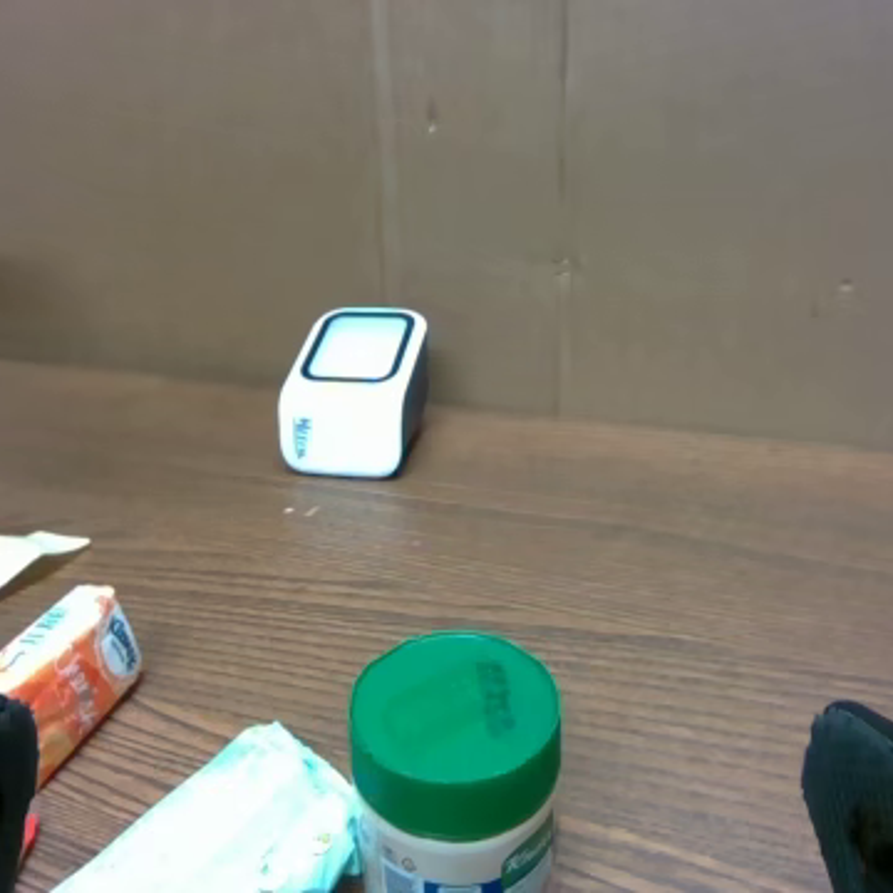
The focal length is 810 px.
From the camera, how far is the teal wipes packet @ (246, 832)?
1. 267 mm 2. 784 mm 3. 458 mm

1

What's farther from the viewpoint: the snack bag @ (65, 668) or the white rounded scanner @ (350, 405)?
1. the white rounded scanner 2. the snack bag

1

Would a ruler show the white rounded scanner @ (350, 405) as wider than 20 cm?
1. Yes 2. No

2

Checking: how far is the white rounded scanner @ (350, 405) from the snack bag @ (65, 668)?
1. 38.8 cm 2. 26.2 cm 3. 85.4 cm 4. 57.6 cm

2

